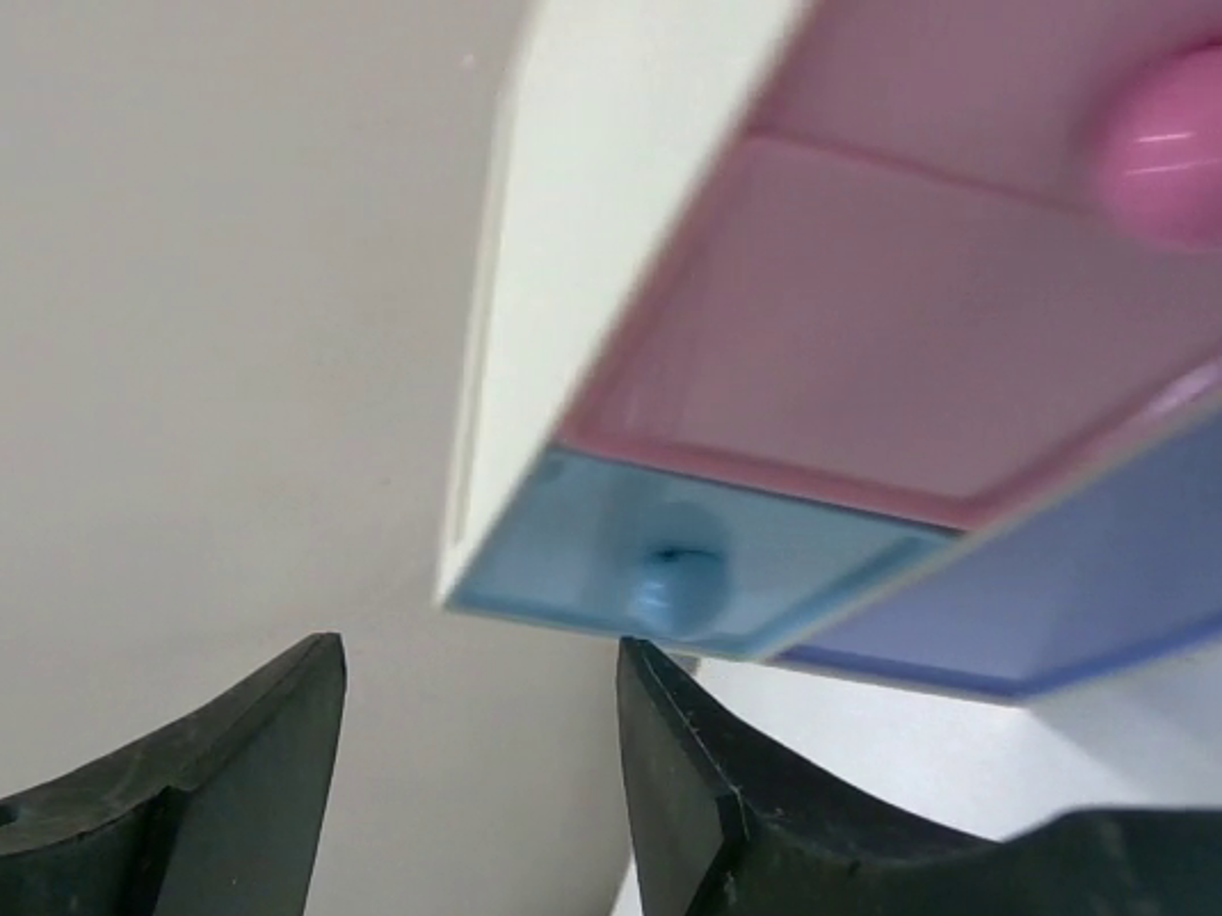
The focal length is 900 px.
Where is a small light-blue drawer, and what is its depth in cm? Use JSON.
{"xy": [606, 547], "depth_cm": 16.4}
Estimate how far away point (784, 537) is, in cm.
15.4
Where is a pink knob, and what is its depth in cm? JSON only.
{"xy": [1159, 172], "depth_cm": 7.8}
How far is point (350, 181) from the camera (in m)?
0.42
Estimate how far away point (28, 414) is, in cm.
42.9
